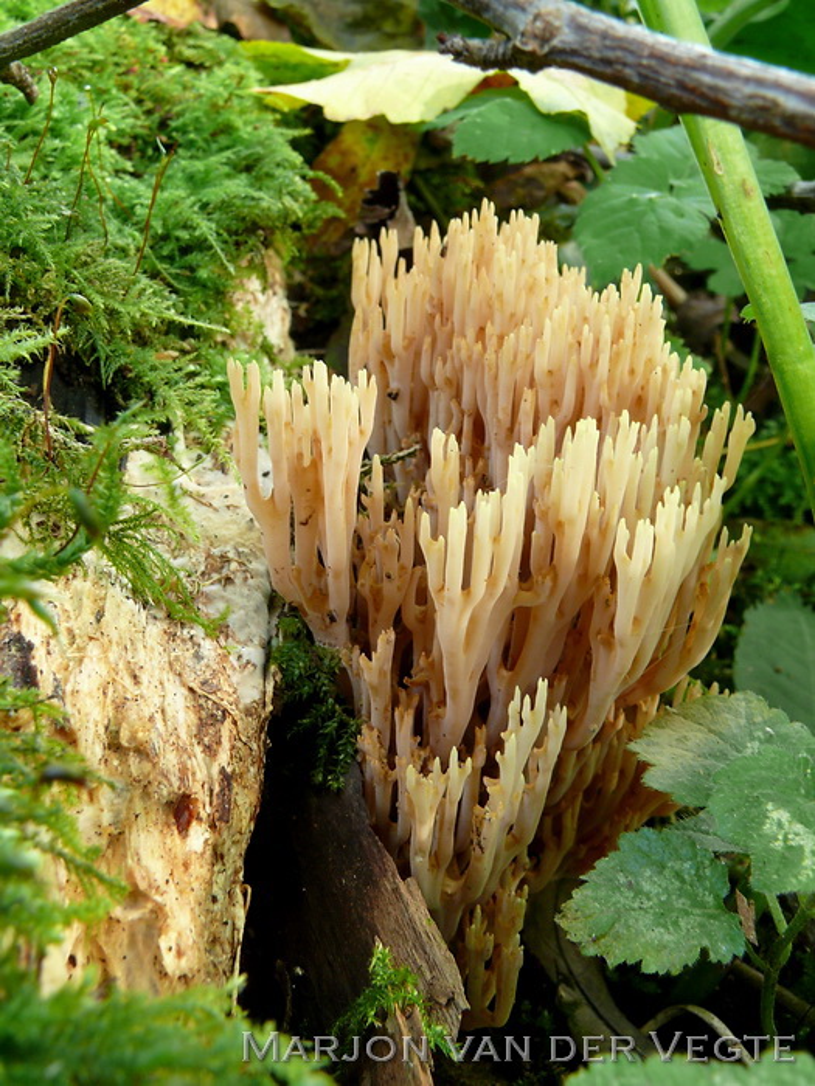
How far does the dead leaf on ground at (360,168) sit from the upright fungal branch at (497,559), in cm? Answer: That's roughly 11.0 centimetres.
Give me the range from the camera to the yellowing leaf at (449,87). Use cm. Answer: Looks like 22.7 centimetres.
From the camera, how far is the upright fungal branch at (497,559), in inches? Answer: Roughly 5.8 inches.
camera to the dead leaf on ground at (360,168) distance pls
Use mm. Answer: Estimated at 235 millimetres.
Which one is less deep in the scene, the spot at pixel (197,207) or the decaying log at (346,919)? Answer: That would be the decaying log at (346,919).
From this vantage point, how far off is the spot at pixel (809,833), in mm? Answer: 137 millimetres, roughly.
